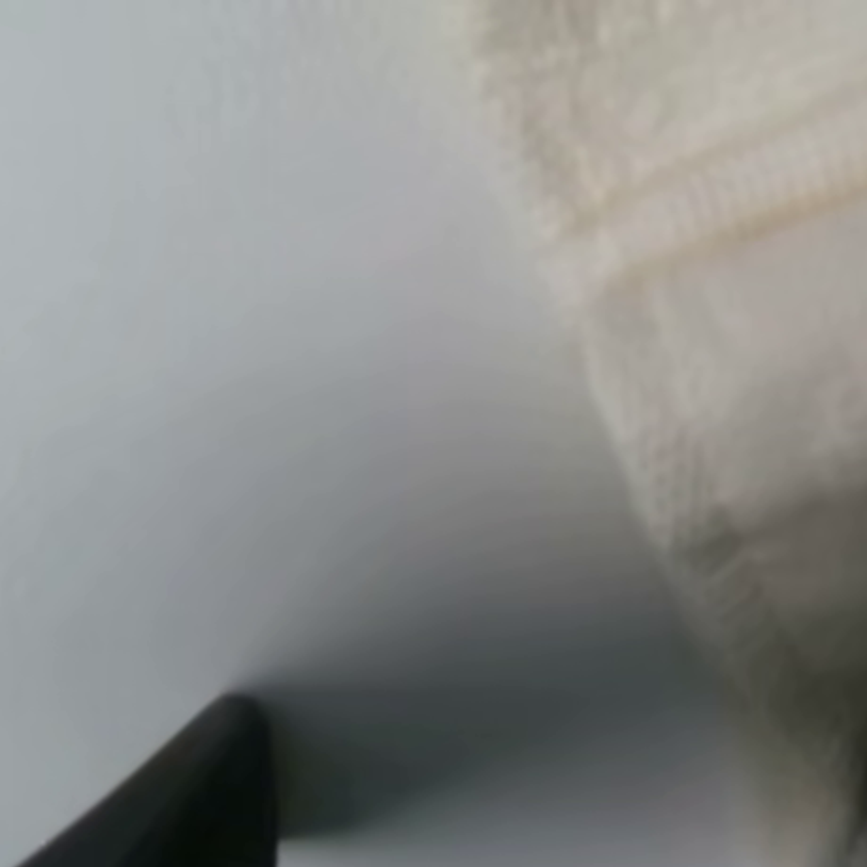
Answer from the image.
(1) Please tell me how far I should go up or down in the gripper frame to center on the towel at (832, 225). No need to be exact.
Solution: Up by 6 cm
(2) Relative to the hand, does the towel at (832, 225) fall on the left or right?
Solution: Right
